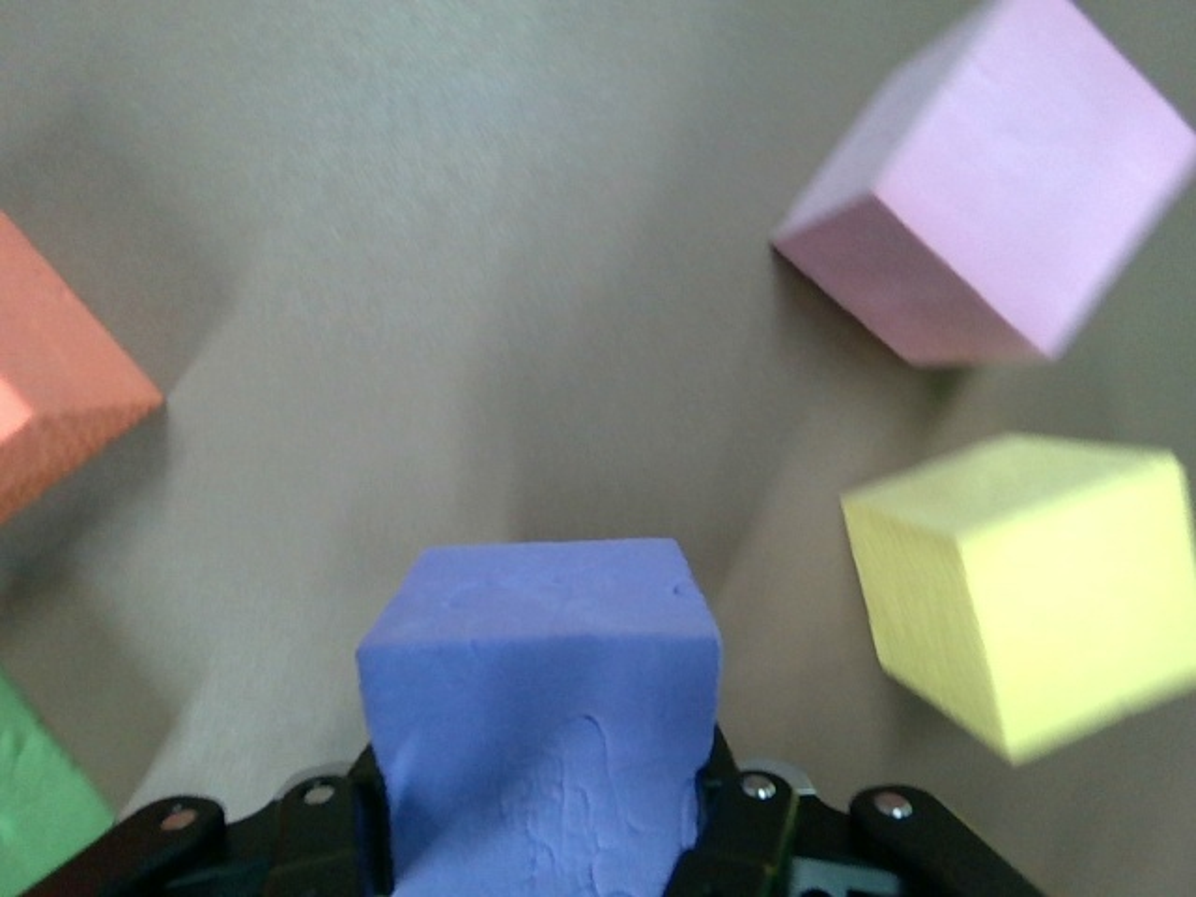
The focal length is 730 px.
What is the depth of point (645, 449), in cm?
21.7
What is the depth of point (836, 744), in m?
0.238
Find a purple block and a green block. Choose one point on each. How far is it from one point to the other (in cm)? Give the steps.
Purple block: at (542, 677), depth: about 11.8 cm
Green block: at (51, 811), depth: about 19.2 cm
Difference in the image plane: about 15.0 cm
Depth difference = 19.2 - 11.8 = 7.4 cm
Straight-line distance = sqrt(difference in the image plane^2 + depth difference^2) = sqrt(15.0^2 + 7.4^2) = 16.7 cm
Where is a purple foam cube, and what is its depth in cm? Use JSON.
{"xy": [1015, 159], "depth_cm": 15.7}
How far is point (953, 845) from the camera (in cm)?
9.7
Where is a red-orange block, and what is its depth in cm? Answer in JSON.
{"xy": [71, 391], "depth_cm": 15.9}
